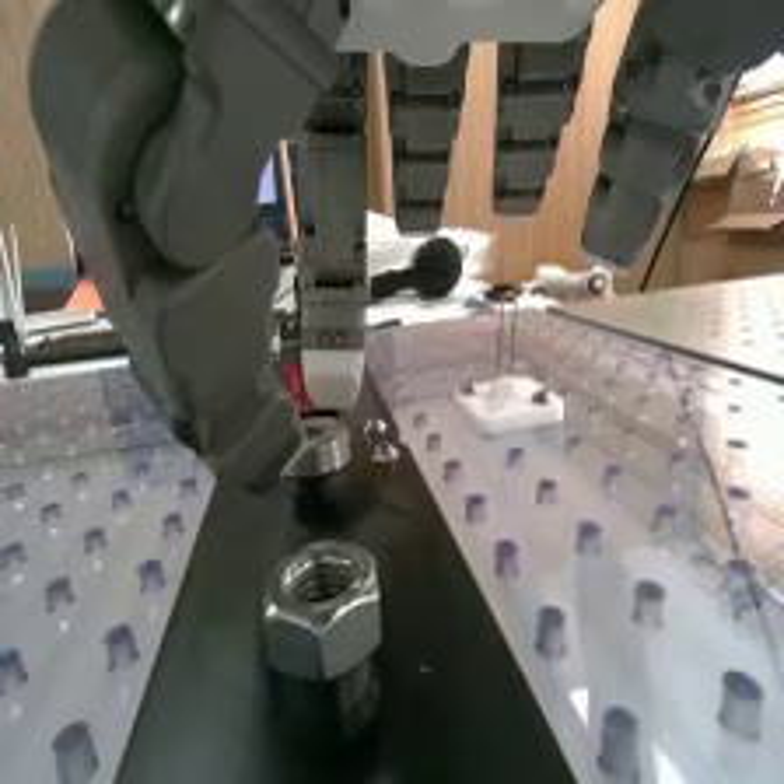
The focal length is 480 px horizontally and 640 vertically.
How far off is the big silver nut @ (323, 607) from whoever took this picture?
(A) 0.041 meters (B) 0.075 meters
B
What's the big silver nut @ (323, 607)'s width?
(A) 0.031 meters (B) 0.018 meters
B
